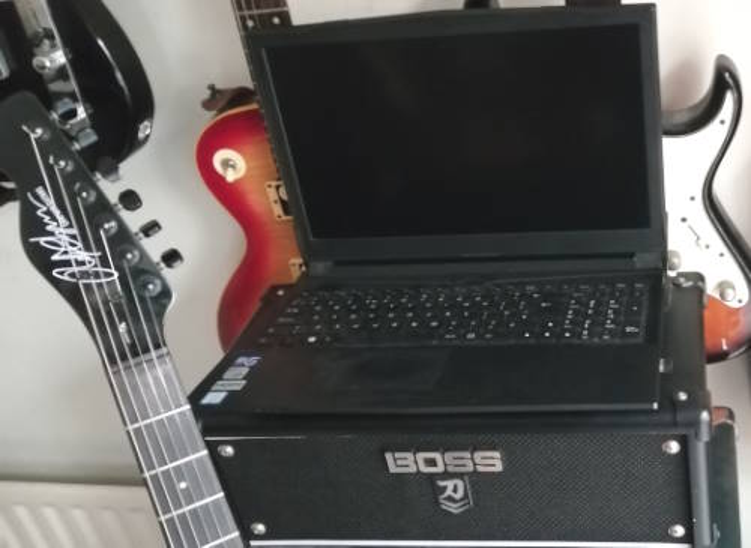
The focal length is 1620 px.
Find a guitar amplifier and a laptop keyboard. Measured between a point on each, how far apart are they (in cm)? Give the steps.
Guitar amplifier: at (481, 467), depth ≈ 137.3 cm
Laptop keyboard: at (463, 314), depth ≈ 147.6 cm
Difference in the image plane ≈ 12.8 cm
Depth difference = 147.6 - 137.3 = 10.3 cm
Distance = sqrt(difference in the image plane^2 + depth difference^2) = sqrt(12.8^2 + 10.3^2) = 16.4 cm
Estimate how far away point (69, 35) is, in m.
1.55
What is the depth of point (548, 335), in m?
1.42
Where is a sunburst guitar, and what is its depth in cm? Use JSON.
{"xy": [253, 207], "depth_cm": 164.4}
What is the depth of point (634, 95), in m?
1.42
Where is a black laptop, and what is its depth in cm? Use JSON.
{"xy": [466, 216], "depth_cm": 152.6}
